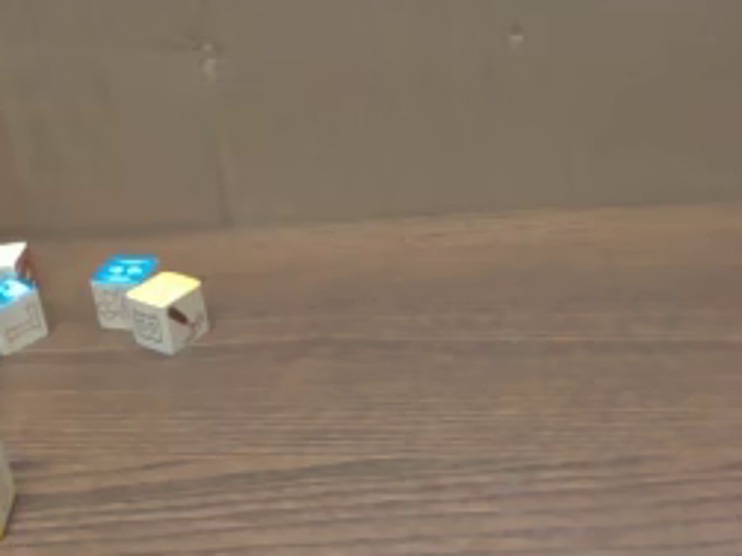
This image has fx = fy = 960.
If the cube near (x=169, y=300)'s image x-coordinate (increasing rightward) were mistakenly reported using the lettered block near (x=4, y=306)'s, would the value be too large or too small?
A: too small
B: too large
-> A
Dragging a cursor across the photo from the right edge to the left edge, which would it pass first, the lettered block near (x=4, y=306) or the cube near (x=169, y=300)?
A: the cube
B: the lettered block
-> A
